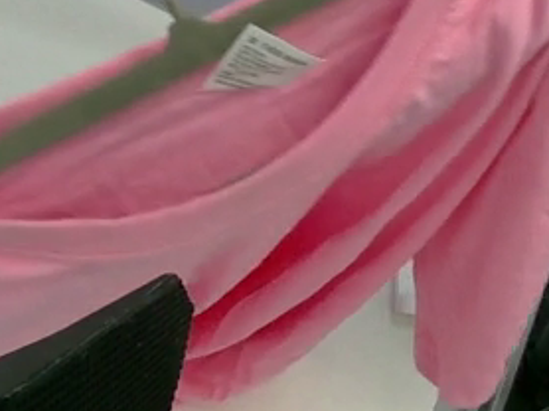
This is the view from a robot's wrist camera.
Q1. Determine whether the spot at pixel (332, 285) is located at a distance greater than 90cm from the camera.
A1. No

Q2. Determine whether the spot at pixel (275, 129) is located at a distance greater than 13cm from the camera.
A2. Yes

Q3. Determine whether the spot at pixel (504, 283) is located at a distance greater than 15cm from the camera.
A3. Yes

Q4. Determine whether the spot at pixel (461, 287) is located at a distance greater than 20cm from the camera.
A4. Yes

